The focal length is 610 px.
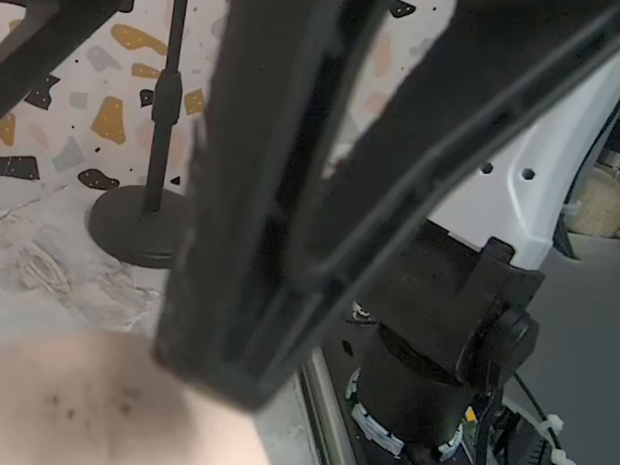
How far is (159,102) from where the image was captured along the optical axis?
0.504 metres

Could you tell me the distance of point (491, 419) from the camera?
0.471m

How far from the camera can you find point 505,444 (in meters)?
0.498

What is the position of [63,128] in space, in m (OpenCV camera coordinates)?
(-0.274, -0.106, 0.645)

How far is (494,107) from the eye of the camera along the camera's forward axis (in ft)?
0.263

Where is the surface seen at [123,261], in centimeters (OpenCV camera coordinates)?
(-16.3, 2.8, 52.9)

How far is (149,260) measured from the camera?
53.3cm

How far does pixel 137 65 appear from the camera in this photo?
63.0 cm

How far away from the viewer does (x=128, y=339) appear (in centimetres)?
8.9

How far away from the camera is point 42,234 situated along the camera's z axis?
52.4 centimetres

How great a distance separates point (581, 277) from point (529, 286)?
13.77 inches

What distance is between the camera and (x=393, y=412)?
438mm

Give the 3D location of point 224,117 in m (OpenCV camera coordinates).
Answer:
(-0.008, -0.010, 0.056)
